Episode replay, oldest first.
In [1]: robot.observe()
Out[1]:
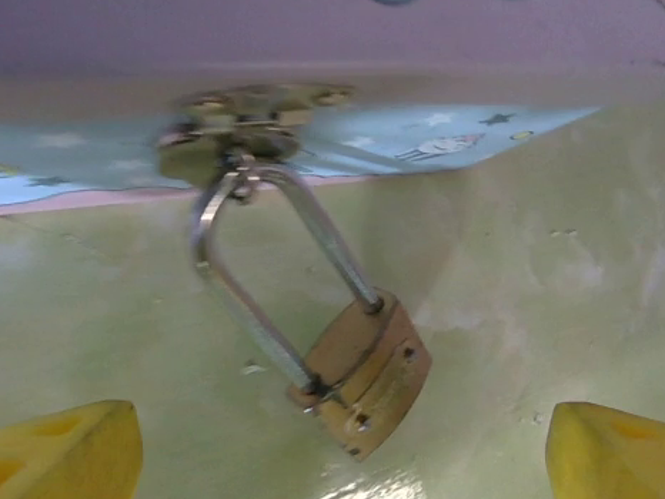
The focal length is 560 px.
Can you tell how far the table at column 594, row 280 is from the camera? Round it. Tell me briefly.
17 cm from the camera.
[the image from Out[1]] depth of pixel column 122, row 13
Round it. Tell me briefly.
Somewhere near 5 cm.
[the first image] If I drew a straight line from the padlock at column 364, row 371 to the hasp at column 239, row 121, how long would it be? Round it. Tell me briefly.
Straight line: 6 cm.
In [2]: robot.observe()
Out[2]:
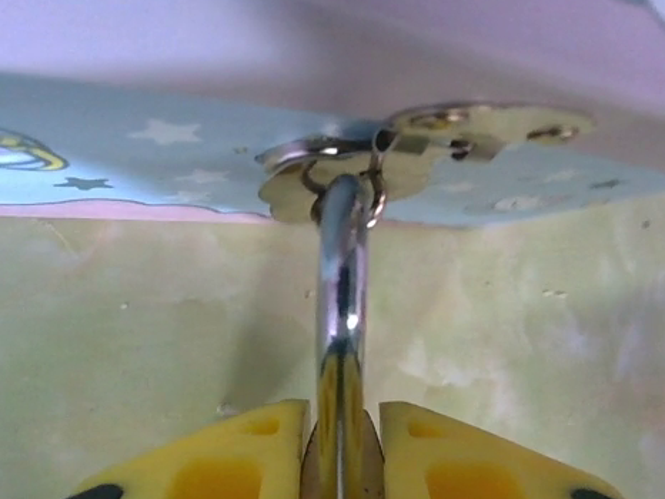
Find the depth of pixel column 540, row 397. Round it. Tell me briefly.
About 15 cm.
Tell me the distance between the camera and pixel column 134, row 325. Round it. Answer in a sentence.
Its depth is about 9 cm.
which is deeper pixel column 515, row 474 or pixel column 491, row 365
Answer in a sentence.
I'd go with pixel column 491, row 365.
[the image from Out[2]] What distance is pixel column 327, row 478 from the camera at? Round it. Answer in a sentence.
It's 7 cm away.
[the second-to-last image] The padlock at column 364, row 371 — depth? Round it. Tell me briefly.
About 11 cm from the camera.
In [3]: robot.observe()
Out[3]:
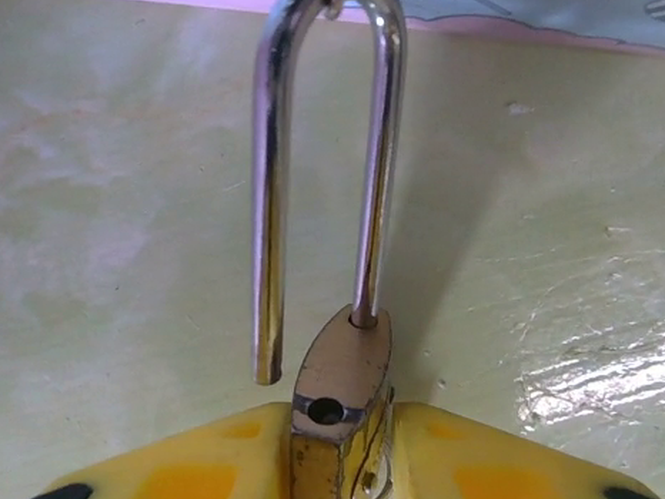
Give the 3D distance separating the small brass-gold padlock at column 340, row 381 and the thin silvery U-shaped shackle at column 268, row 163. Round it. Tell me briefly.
Straight line: 4 cm.
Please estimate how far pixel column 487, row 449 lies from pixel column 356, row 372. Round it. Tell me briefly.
Estimated: 2 cm.
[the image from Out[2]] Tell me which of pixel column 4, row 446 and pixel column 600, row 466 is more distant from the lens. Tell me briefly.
Farther: pixel column 600, row 466
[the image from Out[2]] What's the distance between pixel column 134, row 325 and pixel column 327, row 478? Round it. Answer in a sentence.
It comes to 4 cm.
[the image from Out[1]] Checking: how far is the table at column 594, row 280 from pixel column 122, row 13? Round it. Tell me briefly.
Estimated: 16 cm.
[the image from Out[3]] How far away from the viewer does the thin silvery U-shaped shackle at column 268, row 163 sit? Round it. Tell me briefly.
7 cm or so.
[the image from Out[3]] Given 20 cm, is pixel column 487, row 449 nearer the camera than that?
yes
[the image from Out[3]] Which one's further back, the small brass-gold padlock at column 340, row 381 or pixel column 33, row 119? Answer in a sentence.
It would be pixel column 33, row 119.
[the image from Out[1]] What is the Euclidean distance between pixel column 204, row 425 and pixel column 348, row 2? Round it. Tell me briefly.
Estimated: 9 cm.
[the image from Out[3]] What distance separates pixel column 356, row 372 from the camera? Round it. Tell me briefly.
About 9 cm.
